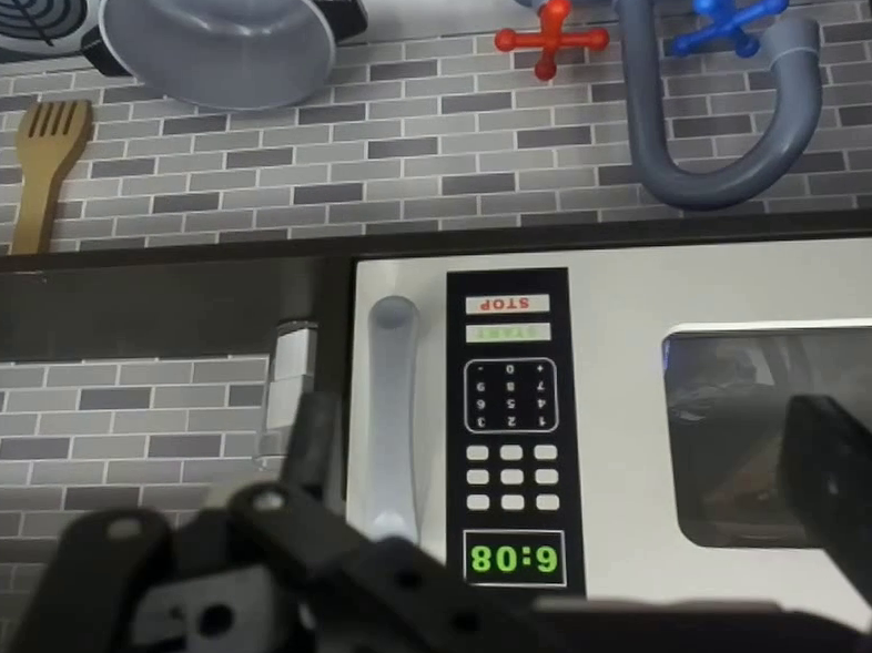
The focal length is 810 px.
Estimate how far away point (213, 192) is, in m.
0.50
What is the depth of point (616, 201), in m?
0.45
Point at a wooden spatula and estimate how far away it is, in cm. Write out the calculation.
Pixel: (54, 130)
Edge pixels: (12, 242), (66, 100)
Apparent size = sqrt((66 - 12)^2 + (242 - 100)^2) = 152 px
Actual size: about 10.1 cm
Distance = focal length * actual size / apparent size = 810 * 10.1 / 152 = 53.8 cm
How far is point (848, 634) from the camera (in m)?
0.09
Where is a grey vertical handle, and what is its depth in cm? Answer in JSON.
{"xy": [395, 310], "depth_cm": 29.8}
